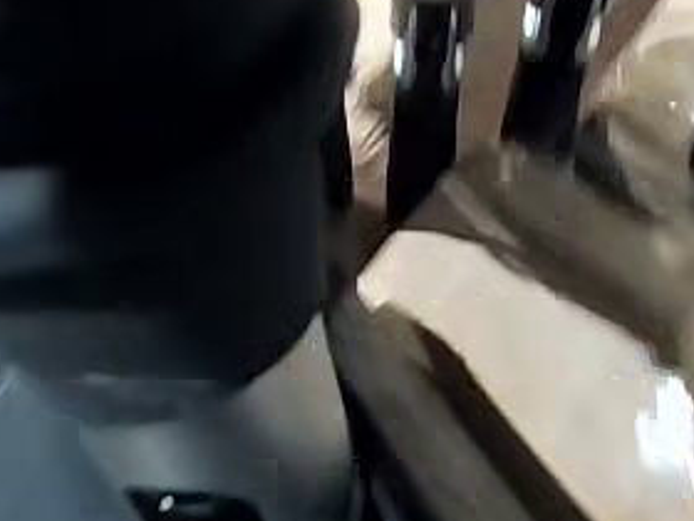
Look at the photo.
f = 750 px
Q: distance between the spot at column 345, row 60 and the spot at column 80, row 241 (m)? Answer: About 0.034 metres apart.
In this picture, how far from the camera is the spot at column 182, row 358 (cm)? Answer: Roughly 8.6 centimetres.
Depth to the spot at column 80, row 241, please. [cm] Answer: I'd estimate 7.2 centimetres.
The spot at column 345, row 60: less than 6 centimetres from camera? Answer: no
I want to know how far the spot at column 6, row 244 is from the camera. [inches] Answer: Close to 2.8 inches.
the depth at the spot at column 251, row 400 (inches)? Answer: About 3.7 inches from the camera.
